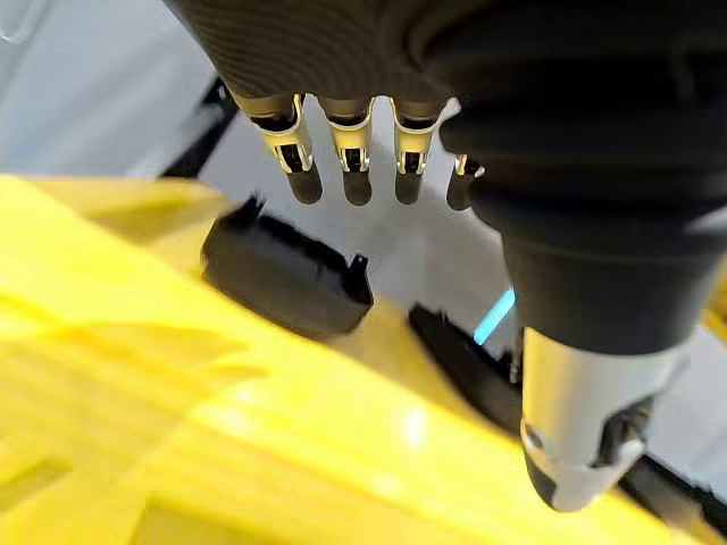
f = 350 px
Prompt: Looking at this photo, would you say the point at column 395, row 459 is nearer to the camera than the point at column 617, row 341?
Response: no

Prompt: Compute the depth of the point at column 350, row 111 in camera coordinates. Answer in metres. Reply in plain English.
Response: Depth: 0.143 m.

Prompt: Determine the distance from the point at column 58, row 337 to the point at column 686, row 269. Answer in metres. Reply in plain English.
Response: Roughly 0.140 m in a straight line.

